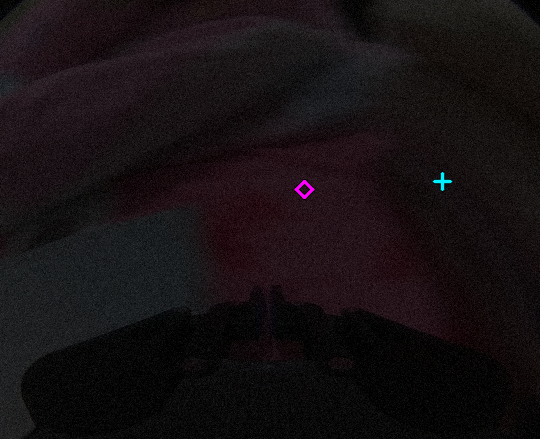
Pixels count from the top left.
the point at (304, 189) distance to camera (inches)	8.9
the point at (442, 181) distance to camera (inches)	6.4
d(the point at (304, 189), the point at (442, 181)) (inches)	4.8
